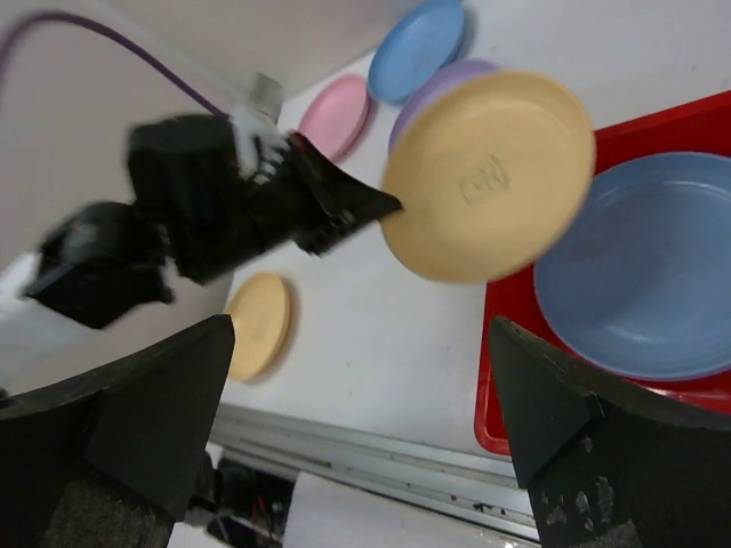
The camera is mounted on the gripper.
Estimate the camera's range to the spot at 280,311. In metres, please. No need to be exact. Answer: It's about 0.77 m away.
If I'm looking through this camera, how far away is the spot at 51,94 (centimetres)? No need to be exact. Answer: It's 78 cm away.
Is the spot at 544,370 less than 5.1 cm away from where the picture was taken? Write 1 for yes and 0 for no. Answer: 0
